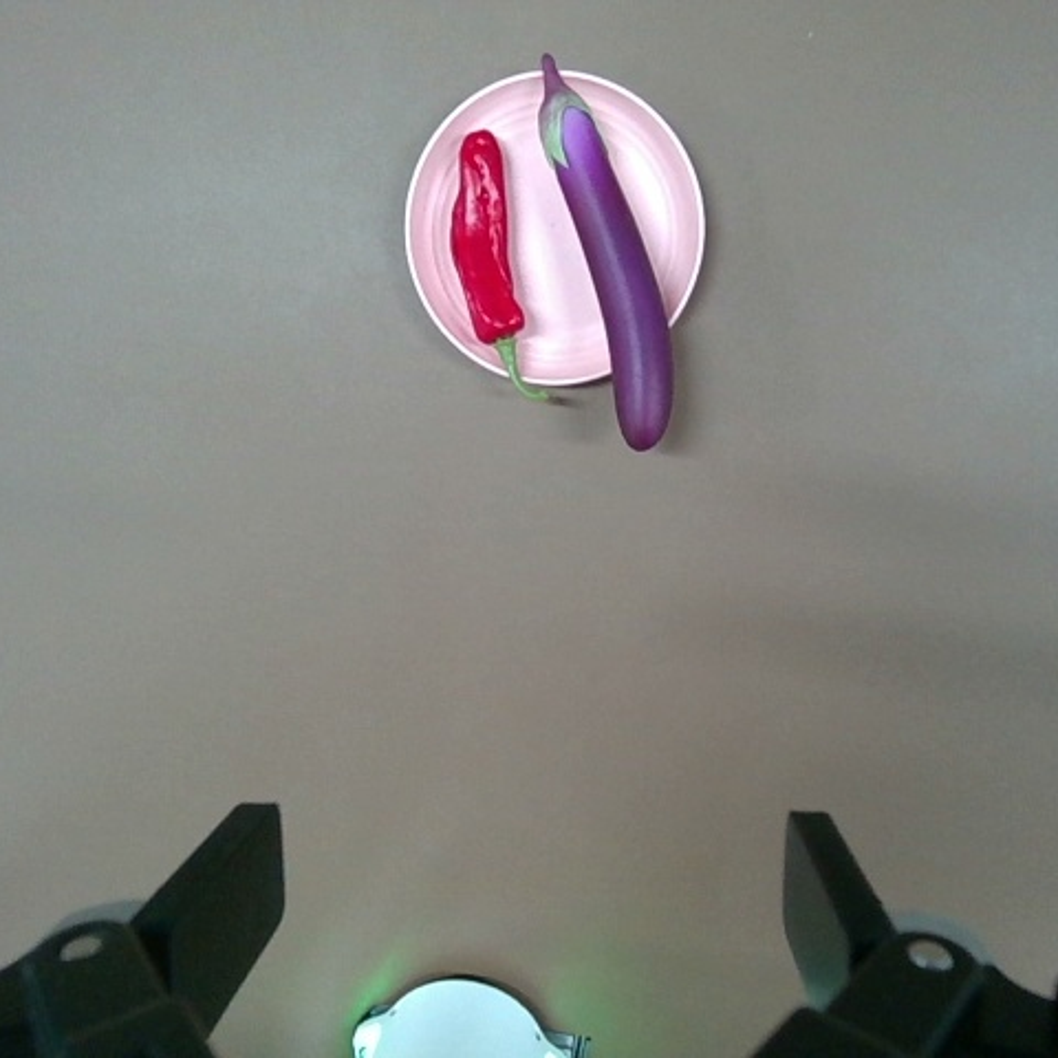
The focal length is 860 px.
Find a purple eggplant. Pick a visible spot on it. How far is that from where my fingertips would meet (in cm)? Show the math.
Where the fingertips would meet: at (535, 861), depth ≈ 16.4 cm
Purple eggplant: at (622, 276), depth ≈ 52.3 cm
Forward = object depth − fingertip depth = 52.3 − 16.4 = 35.9 cm
Right of the fingertips ≈ 3.1 cm
Down from the fingertips ≈ -22.3 cm
Straight-line distance = √(forward² + right² + down²) = √(35.9² + 3.1² + (-22.3)²) = 42.4 cm
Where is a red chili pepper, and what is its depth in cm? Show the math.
Location: (481, 208)
Opposite edges: (465, 139), (510, 377)
Apparent size = √((510 − 465)² + (377 − 139)²) = 242 px
Actual size ≈ 15.4 cm
Distance from the camera = focal length × actual size / apparent size = 860 × 15.4 / 242 = 54.7 cm
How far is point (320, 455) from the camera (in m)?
0.629
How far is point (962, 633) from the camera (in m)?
0.632
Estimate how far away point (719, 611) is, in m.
0.638
